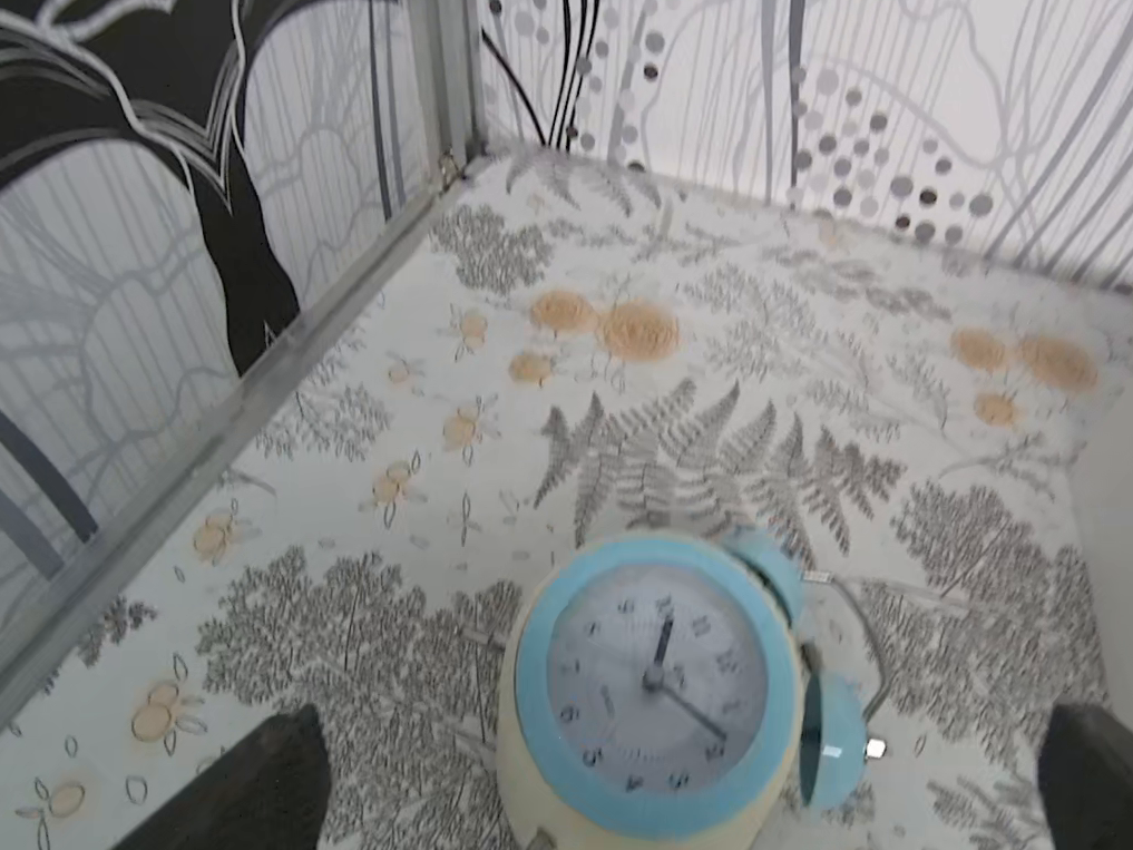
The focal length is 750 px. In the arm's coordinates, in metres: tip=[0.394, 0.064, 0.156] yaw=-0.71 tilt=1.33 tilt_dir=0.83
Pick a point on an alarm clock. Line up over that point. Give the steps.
Alarm clock: pixel (658, 712)
Where the gripper would land: below the picture
Gap right in the picture ≈ 0.009 m
Gap up in the picture ≈ 0.048 m
Picture right, in the arm's axes = (cos(yaw), sin(yaw)) = (cos(-0.71), sin(-0.71)) = (0.758, -0.652)
Picture up, in the arm's axes = (-sin(yaw), cos(yaw)) = (0.652, 0.758)
Move = gap right × picture right + gap up × picture up = 0.009 × (0.758, -0.652) + 0.048 × (0.652, 0.758) = (0.038, 0.031) m
Target = tip + move = (0.394, 0.064) + (0.038, 0.031) = (0.432, 0.095) m
Length of the move = √(0.038² + 0.031²) = 0.049 m
Already lined up (within 0.02 m)? 0.049 ≥ 0.02, so no
